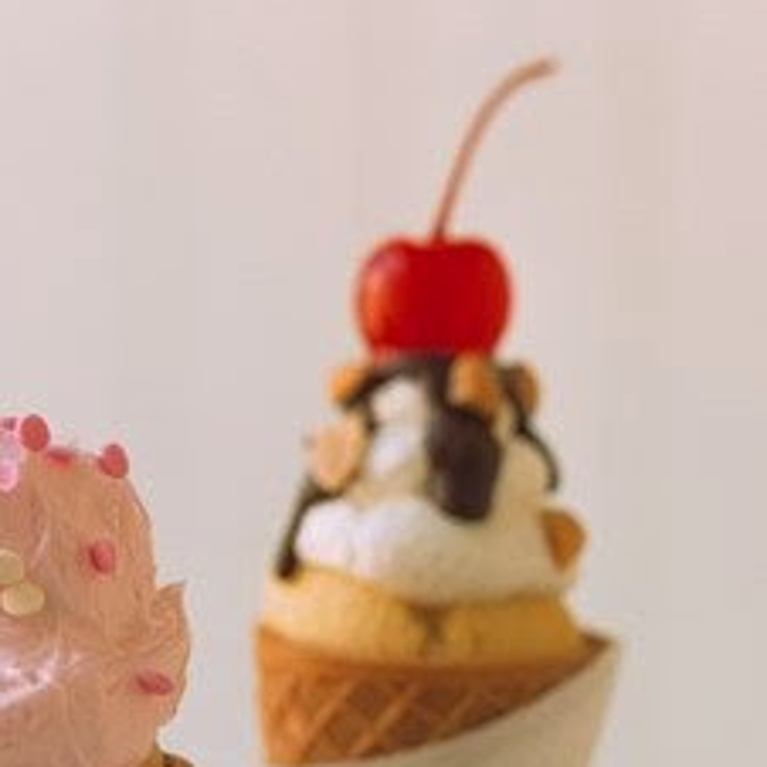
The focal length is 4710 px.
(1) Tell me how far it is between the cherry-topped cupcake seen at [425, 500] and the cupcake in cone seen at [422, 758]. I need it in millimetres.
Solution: Roughly 36 millimetres.
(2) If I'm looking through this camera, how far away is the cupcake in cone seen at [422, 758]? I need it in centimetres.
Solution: Close to 65.7 centimetres.
